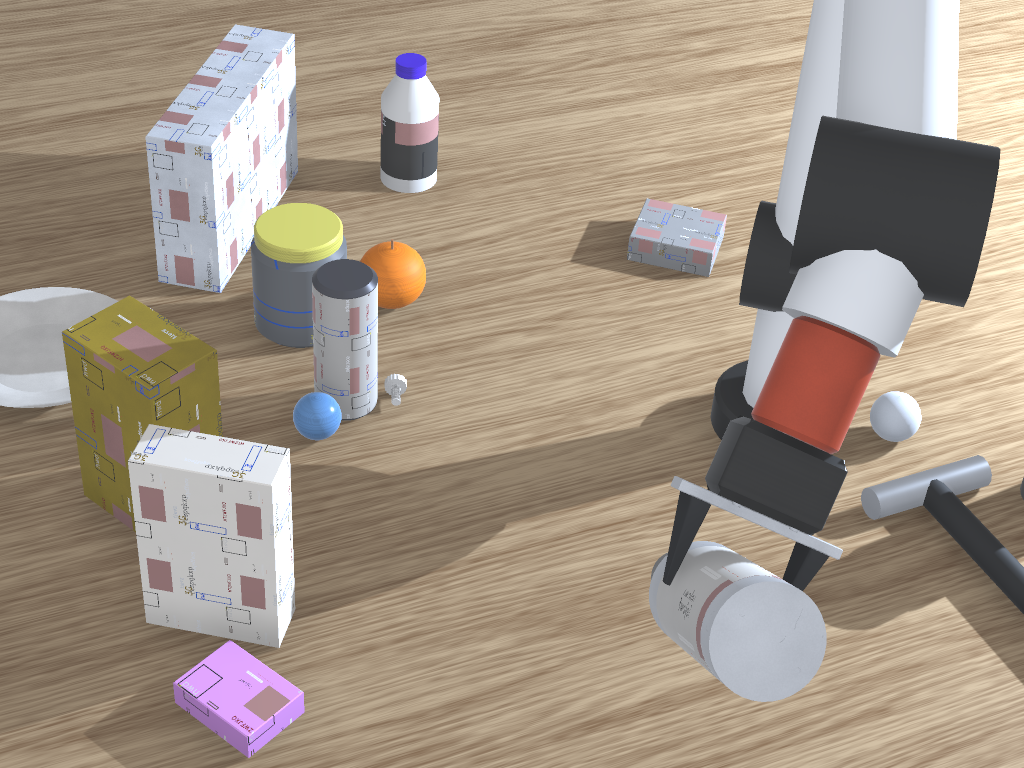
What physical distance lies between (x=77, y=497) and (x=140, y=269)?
0.314 m

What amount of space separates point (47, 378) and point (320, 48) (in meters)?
0.648

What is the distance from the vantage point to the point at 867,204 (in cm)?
85.2

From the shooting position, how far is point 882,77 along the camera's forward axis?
2.963 ft

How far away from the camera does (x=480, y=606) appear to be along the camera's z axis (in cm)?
126.8

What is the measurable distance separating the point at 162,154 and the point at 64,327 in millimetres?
177

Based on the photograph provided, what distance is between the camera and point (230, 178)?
1.525 metres

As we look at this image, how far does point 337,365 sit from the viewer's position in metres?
1.385

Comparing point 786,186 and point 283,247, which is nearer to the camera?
point 786,186

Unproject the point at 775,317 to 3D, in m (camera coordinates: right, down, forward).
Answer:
(0.210, -0.053, 1.351)

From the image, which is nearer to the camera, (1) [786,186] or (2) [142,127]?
(1) [786,186]

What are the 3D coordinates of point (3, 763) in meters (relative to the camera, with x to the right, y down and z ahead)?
(-0.340, 0.254, 1.131)

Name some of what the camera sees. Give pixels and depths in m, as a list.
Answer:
- box [239, 698]: 1.157 m

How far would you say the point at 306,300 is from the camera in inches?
57.59

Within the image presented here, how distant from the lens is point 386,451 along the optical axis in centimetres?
139.9

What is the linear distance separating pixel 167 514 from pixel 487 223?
60.7 centimetres

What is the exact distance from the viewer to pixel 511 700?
1.198 m

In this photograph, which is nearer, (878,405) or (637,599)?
(637,599)
